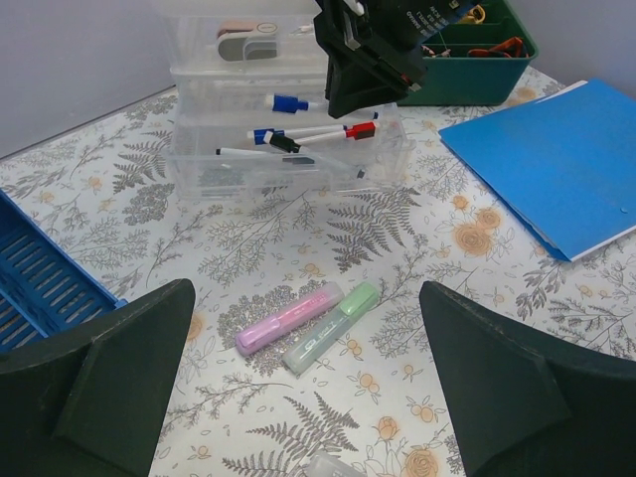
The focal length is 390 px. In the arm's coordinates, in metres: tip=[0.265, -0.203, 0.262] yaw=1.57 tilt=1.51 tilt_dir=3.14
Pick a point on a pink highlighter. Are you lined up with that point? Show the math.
Pink highlighter: at (314, 303)
Going straight down, the gripper lands at: (298, 422)
Error right in the image: about 0.014 m
Error up in the image: about 0.108 m
Image right, in the arm's axes = (cos(yaw), sin(yaw)) = (cos(1.57), sin(1.57)) = (0.001, 1.000)
Image up, in the arm's axes = (-sin(yaw), cos(yaw)) = (-1.000, 0.001)
Move = error right * image right + error up * image up = 0.014 * (0.001, 1.000) + 0.108 * (-1.000, 0.001) = (-0.108, 0.014) m
Target = tip + move = (0.265, -0.203) + (-0.108, 0.014) = (0.157, -0.189) m
Length of the move = sqrt((-0.108)^2 + 0.014^2) = 0.109 m
Lined up (within 0.02 m)? 0.109 >= 0.02, so no
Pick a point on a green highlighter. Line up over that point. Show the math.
Green highlighter: at (361, 300)
Going straight down, the gripper lands at: (298, 422)
Error right in the image: about 0.061 m
Error up in the image: about 0.111 m
Image right, in the arm's axes = (cos(yaw), sin(yaw)) = (cos(1.57), sin(1.57)) = (0.001, 1.000)
Image up, in the arm's axes = (-sin(yaw), cos(yaw)) = (-1.000, 0.001)
Move = error right * image right + error up * image up = 0.061 * (0.001, 1.000) + 0.111 * (-1.000, 0.001) = (-0.111, 0.061) m
Target = tip + move = (0.265, -0.203) + (-0.111, 0.061) = (0.154, -0.142) m
Length of the move = sqrt((-0.111)^2 + 0.061^2) = 0.127 m
Already lined up (within 0.02 m)? 0.127 >= 0.02, so no
